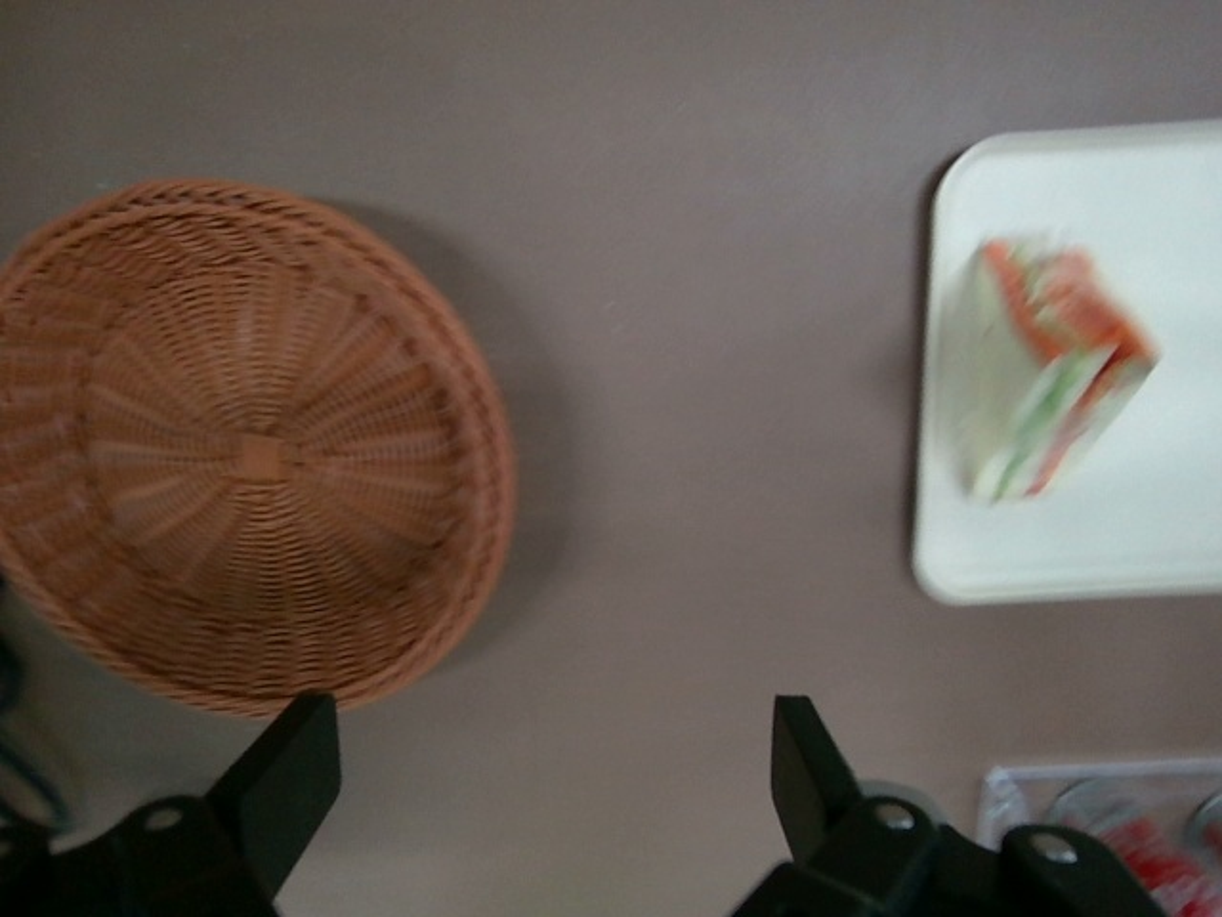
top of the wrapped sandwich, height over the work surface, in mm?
~123 mm
